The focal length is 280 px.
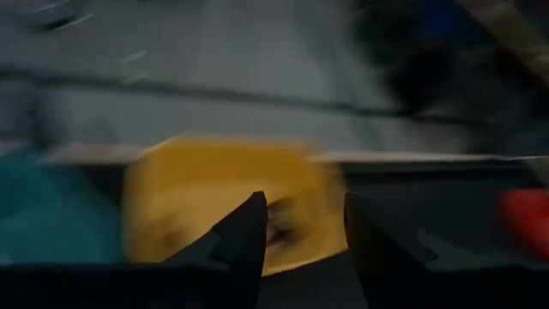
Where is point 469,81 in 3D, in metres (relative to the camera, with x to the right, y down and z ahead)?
(2.075, -0.807, 2.950)

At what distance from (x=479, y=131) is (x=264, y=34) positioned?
2.19 meters

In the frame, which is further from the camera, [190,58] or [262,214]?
[190,58]

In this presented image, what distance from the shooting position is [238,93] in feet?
5.53

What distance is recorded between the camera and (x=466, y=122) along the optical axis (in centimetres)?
264.9

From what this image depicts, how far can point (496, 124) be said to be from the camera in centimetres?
275.0

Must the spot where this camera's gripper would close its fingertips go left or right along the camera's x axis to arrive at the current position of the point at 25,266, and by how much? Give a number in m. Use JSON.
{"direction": "left", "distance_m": 0.042}

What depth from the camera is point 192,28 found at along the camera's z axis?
1898mm

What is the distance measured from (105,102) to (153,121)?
0.23 metres

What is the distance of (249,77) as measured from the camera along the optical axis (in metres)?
1.81

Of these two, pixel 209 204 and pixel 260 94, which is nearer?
pixel 209 204

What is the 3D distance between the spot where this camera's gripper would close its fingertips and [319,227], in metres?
0.15

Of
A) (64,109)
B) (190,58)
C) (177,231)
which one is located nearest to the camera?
(177,231)

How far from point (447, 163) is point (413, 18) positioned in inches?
93.43

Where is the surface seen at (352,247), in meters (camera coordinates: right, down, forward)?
(0.026, 0.031, 0.094)

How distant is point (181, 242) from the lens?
8.69 inches

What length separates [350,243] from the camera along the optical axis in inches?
3.77

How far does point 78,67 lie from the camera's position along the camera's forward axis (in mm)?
1347

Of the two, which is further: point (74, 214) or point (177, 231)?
point (177, 231)

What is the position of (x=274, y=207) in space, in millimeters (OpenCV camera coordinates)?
(-2, 48, 269)

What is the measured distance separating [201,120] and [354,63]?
5.513ft

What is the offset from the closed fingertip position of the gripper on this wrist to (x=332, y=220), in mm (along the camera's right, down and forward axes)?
(38, 35, 128)

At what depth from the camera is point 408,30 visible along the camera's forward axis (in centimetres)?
231.6

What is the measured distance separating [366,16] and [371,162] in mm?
2815

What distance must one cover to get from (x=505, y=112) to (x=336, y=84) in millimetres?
1674

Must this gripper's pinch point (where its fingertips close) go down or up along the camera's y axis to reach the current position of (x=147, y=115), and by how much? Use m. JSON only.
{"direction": "up", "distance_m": 0.221}

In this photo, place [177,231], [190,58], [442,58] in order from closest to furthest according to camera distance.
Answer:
[177,231] < [190,58] < [442,58]
